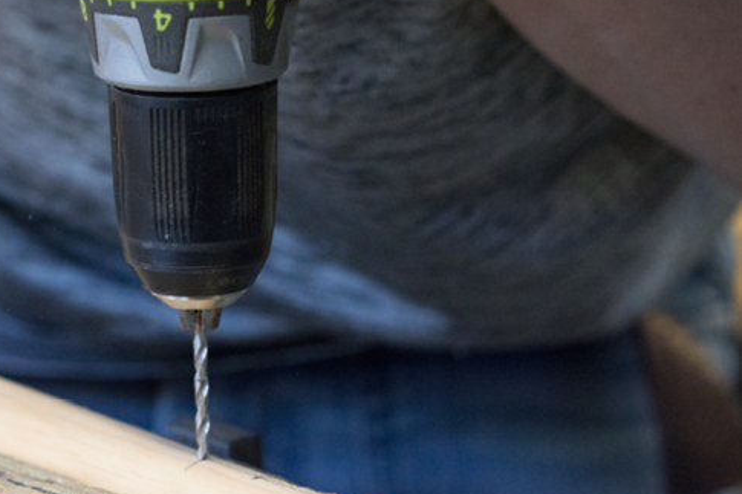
will need to grip the drill chuck, how wide is it
(a) 3.9 cm
(b) 7.7 cm
(c) 2.0 cm
(d) 15.1 cm
a
How wide is the drill bit seen at (199, 370) from the gripper's point of view?
0.3 cm.
Kindly provide the distance between the drill chuck seen at (196, 190) and the drill bit seen at (199, 370).
(a) 2.6 cm
(b) 4.2 cm
(c) 6.8 cm
c
Along the viewing direction, how far away is the drill chuck?
(a) 26.5 cm
(b) 47.1 cm
b
Report the depth value at the drill bit seen at (199, 370).
(a) 26.0 cm
(b) 52.4 cm
(c) 105.3 cm
b
